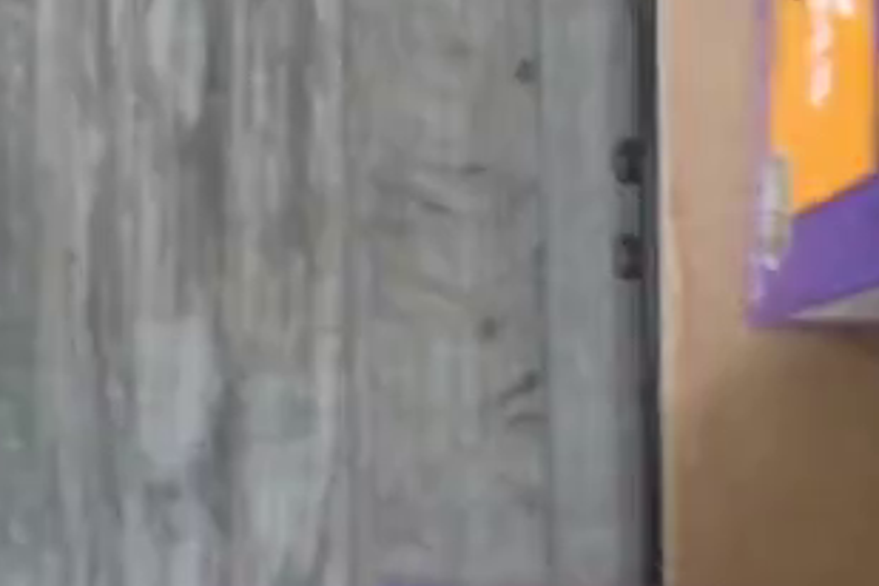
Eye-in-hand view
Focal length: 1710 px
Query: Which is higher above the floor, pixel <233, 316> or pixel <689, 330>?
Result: pixel <689, 330>
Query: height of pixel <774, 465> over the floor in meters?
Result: 0.067
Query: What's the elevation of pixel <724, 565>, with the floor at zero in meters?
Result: 0.067
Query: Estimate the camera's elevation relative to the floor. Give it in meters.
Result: 0.410
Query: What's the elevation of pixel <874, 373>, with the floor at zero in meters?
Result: 0.068
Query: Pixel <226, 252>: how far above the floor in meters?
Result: 0.000
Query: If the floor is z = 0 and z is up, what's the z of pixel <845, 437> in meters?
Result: 0.067
